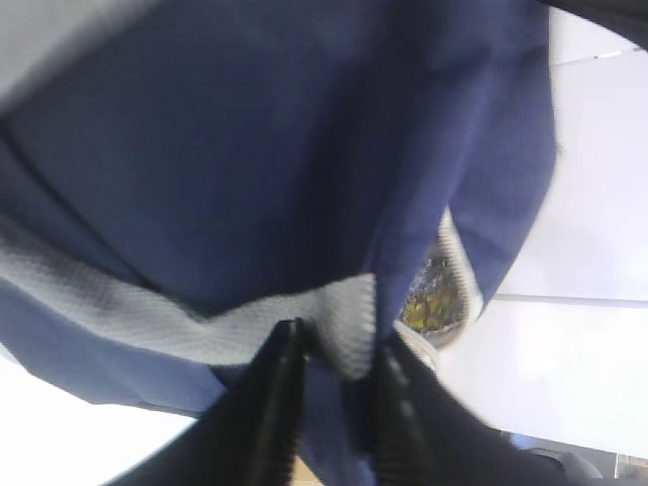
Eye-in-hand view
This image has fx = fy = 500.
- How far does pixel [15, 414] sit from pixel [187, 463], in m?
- roughly 0.205 m
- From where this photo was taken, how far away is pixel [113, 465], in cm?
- roughly 26.3 cm
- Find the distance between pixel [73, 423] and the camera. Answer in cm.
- roughly 24.5 cm
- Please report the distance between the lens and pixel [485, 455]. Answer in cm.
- roughly 6.4 cm
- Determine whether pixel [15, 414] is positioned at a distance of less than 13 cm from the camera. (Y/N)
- N
